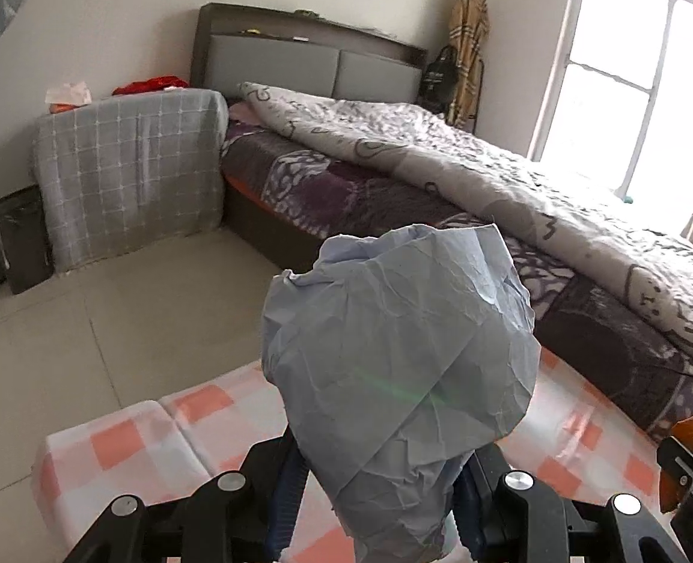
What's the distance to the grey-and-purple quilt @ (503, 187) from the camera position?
72.4 cm.
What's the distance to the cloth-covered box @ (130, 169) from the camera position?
99.6 cm.
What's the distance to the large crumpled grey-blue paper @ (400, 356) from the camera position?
8.0 cm.
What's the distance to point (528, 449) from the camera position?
35.5 cm.
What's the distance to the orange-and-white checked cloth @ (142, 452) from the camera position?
29.6 cm.
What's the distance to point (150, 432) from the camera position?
31.8 cm.
